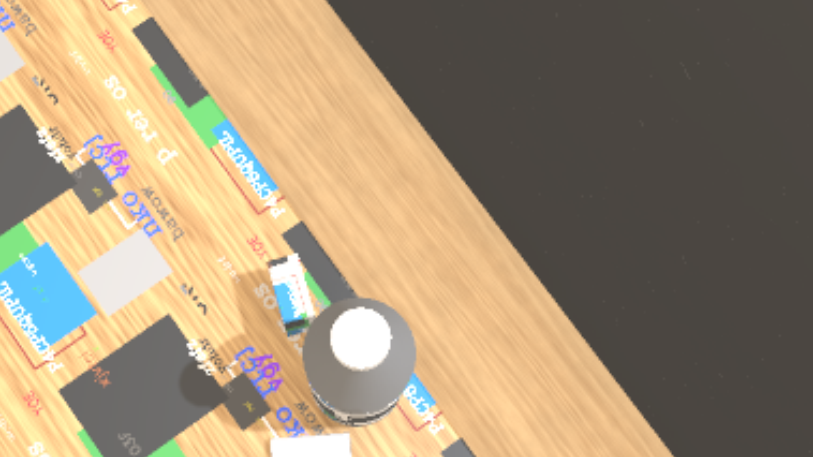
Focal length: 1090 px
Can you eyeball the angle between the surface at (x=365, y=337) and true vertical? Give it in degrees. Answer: 90
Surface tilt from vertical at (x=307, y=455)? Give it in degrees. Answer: 90
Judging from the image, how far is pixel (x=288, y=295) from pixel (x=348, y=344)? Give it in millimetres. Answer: 152
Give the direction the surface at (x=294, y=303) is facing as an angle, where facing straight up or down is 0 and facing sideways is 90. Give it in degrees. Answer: 0
